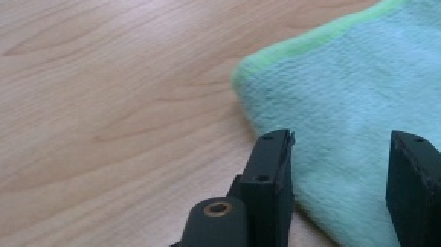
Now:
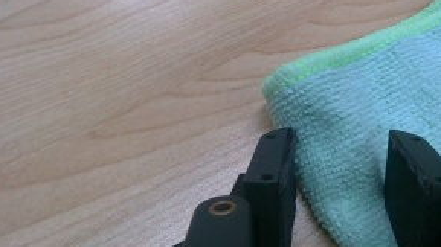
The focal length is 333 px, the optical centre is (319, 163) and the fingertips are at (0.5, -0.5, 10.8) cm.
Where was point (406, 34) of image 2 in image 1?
[361, 20]
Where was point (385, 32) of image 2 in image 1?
[340, 21]
